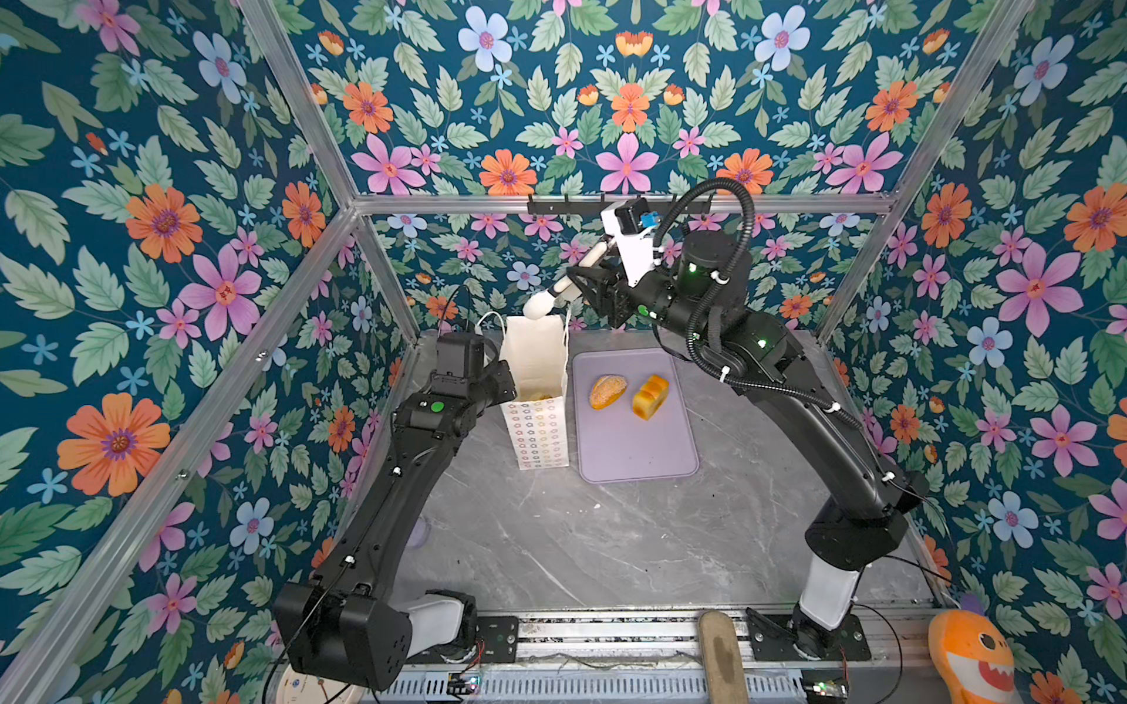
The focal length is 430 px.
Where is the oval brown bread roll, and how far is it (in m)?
(606, 390), 1.038 m
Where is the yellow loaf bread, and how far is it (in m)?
(648, 402), 1.001 m
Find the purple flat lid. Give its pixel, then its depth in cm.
(421, 532), 85.7 cm
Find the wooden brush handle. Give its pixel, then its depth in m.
(725, 675), 0.691 m
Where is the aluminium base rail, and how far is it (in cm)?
(610, 657), 74.4 cm
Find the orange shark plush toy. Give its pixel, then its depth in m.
(974, 657), 0.658 m
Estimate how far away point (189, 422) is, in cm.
58.5
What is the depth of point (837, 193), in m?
0.943
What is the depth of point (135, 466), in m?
0.536
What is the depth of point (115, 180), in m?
0.512
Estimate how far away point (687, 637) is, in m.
0.770
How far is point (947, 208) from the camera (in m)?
0.830
